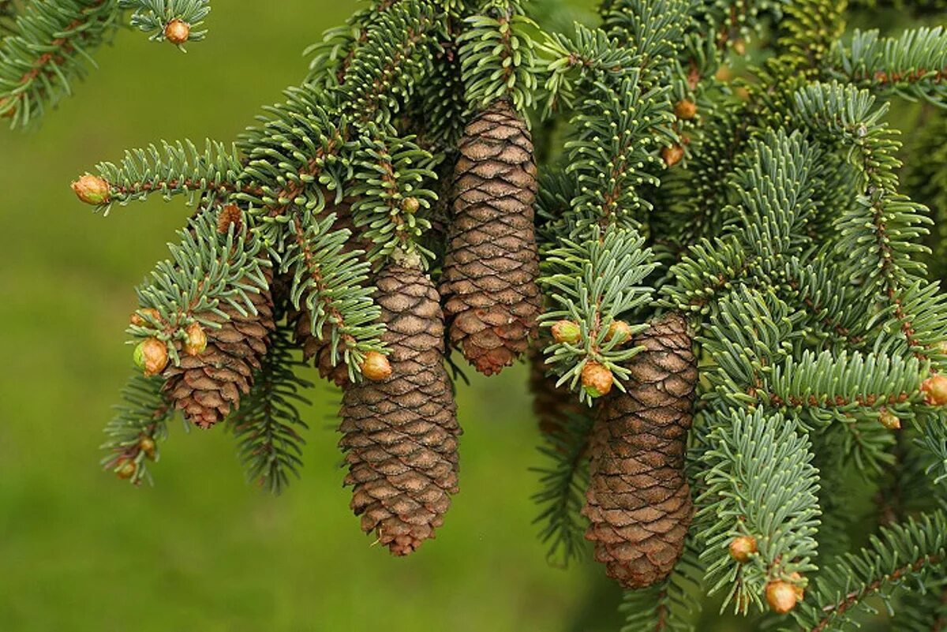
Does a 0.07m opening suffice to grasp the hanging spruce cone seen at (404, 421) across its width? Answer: Yes.
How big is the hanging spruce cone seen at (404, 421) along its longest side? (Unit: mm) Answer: I'd say 100mm.
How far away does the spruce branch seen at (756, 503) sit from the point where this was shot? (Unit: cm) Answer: Around 44.9cm.
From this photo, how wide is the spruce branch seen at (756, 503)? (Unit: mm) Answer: 39mm, roughly.
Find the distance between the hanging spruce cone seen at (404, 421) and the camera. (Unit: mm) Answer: Somewhere near 491mm.
